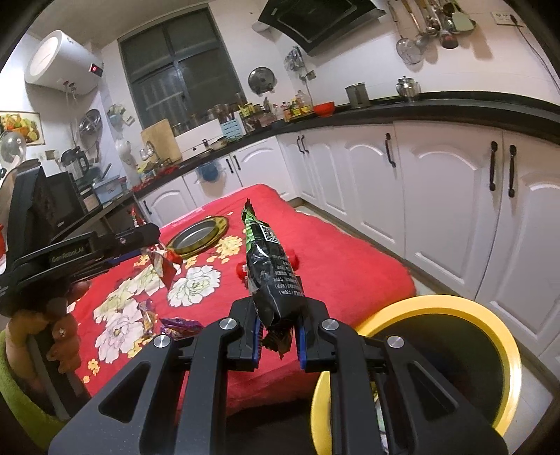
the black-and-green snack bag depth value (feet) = 0.3
